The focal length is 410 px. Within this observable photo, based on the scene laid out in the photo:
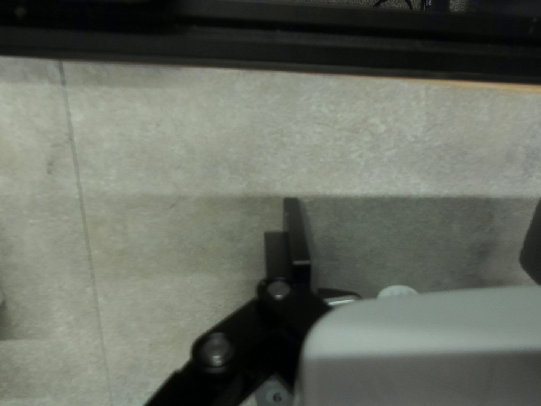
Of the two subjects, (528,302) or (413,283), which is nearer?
(528,302)

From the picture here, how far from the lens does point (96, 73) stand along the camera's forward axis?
0.444 ft

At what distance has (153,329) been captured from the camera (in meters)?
0.18

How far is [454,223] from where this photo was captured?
6.63 inches

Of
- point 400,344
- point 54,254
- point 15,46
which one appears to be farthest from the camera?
point 54,254

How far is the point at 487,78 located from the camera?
0.473 feet

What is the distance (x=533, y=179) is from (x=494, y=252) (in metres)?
0.04

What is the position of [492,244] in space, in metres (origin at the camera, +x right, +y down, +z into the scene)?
(0.096, 0.018, 0.174)

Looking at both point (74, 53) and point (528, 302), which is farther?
point (74, 53)

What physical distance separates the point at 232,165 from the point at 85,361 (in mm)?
118

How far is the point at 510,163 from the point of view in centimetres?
15.9

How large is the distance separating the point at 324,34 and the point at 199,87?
4.6 cm

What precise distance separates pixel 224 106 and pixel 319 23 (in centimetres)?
4.2

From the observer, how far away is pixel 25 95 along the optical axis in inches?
5.39

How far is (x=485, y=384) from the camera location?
0.212 feet

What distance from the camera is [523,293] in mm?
82

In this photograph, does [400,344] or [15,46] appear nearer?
[400,344]

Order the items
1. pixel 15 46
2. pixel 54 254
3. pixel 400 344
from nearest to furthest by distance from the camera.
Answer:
pixel 400 344
pixel 15 46
pixel 54 254

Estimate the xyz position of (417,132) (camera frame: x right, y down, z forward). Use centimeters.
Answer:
(5.5, -2.6, 15.1)

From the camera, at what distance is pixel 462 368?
67mm

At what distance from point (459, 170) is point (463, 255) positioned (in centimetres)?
4.0

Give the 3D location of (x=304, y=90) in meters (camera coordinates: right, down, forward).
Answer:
(0.012, -0.039, 0.142)

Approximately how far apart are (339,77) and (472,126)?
0.179ft
